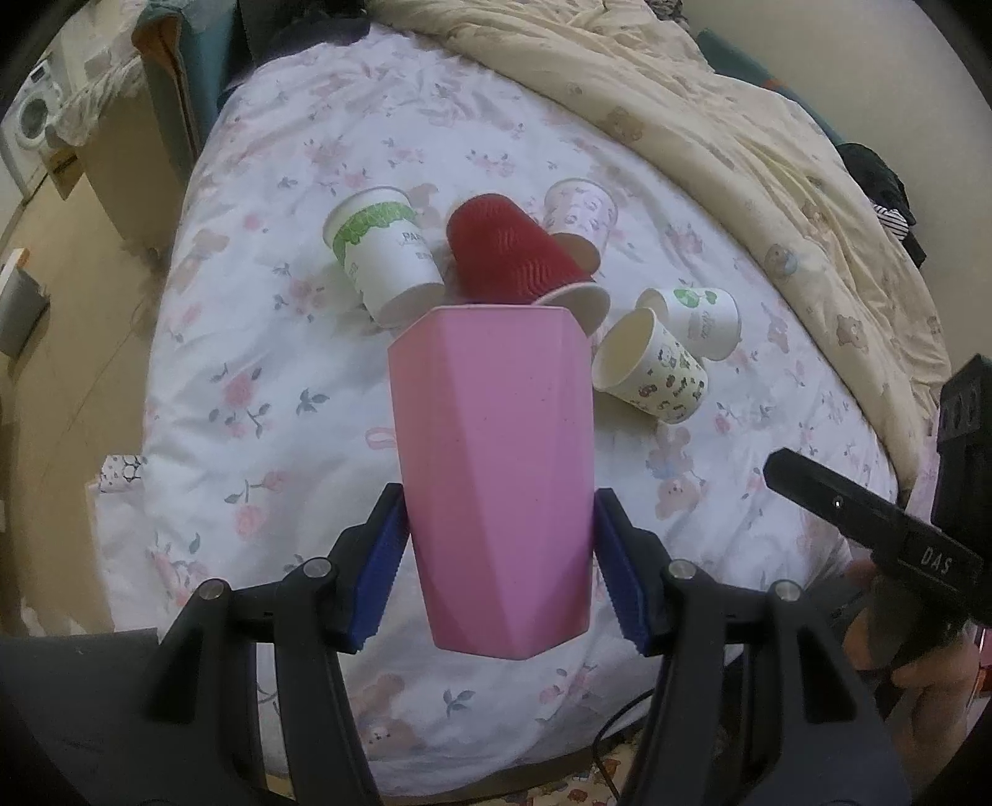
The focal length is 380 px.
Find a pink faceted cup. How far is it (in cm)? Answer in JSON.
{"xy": [496, 478], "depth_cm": 9.1}
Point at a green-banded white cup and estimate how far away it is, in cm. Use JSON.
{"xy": [384, 248], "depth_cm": 21.7}
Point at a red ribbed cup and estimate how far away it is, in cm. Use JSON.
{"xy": [512, 254], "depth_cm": 22.8}
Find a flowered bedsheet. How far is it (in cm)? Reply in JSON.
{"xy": [260, 385], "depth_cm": 21.2}
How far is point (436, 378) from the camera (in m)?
0.10
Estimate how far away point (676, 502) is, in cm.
26.0
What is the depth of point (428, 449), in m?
0.10
